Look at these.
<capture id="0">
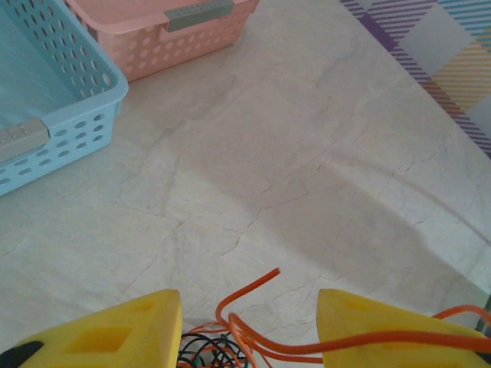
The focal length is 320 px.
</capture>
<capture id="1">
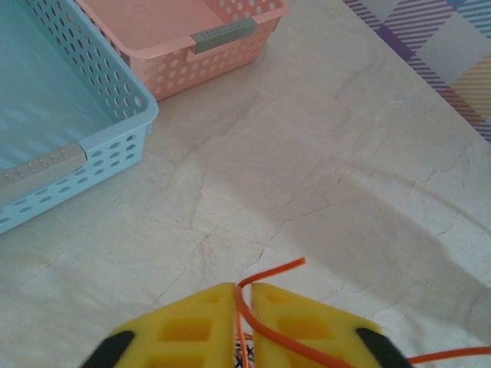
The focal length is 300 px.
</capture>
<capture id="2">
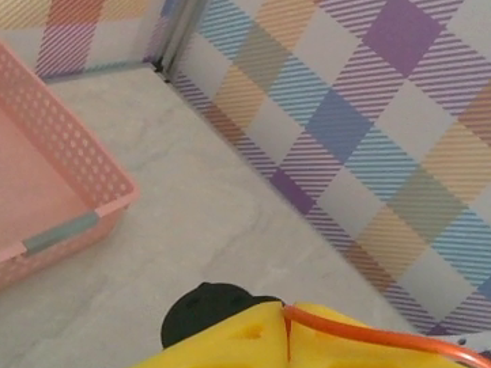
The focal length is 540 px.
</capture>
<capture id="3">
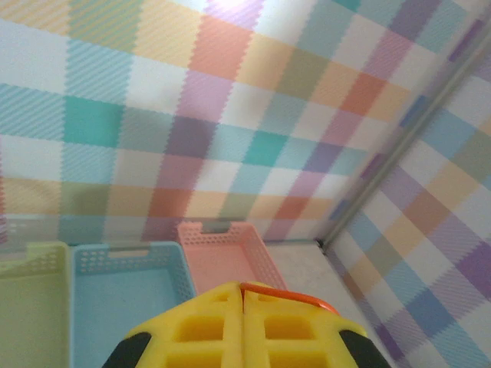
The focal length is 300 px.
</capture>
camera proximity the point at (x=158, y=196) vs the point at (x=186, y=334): The point at (x=186, y=334).
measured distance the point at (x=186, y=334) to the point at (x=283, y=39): 54.3 cm.
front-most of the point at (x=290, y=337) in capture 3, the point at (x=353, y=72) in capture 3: The point at (x=290, y=337) in capture 3.
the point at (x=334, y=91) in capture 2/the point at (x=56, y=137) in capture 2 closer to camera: The point at (x=56, y=137) in capture 2.
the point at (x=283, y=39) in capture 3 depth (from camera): 52.3 cm.
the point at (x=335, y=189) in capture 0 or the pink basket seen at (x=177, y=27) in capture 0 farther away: The point at (x=335, y=189) in capture 0.
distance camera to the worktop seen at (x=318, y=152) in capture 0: 38.4 cm.
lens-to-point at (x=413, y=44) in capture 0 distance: 58.7 cm.
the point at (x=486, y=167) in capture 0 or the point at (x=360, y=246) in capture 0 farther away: The point at (x=486, y=167) in capture 0.
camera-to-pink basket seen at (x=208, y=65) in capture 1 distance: 32.8 cm.
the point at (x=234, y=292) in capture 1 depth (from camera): 8.3 cm.
